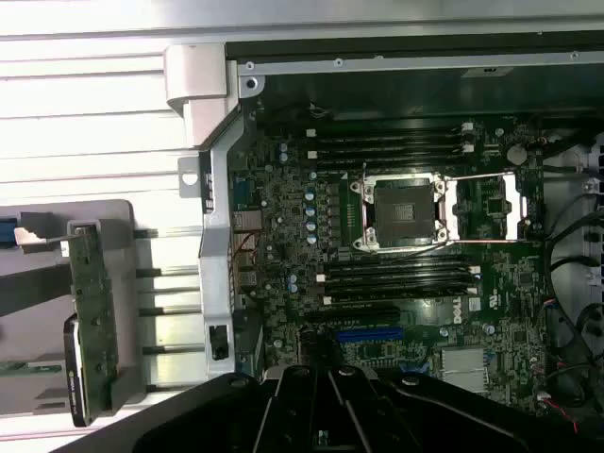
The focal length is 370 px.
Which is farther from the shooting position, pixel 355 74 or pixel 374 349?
pixel 374 349

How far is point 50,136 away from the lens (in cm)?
36.7

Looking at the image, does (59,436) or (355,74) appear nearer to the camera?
(355,74)

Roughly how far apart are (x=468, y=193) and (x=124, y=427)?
0.35 metres

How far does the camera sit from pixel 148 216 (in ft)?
1.22

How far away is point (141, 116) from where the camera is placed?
368mm

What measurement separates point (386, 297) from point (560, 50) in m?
0.23

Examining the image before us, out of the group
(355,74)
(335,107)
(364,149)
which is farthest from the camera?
(364,149)

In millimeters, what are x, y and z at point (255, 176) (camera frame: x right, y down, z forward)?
(-44, -51, 355)

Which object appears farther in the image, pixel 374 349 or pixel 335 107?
pixel 374 349

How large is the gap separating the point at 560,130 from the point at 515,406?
284 millimetres

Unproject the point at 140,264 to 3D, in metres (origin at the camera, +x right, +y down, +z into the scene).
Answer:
(-0.162, 0.034, 0.374)

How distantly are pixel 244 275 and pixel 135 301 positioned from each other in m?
0.12

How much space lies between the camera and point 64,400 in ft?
1.14

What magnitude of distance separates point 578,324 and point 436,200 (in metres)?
0.20

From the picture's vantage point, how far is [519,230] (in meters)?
0.32

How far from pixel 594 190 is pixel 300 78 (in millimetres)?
337

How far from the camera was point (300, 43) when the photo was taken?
205 millimetres

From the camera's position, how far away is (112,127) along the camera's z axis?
367mm

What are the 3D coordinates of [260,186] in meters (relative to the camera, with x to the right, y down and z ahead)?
(-0.039, -0.042, 0.355)

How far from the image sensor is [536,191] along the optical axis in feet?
1.20

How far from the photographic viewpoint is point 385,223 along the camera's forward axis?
0.36 m

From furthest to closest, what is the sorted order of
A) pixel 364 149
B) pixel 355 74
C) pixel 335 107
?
pixel 364 149, pixel 335 107, pixel 355 74
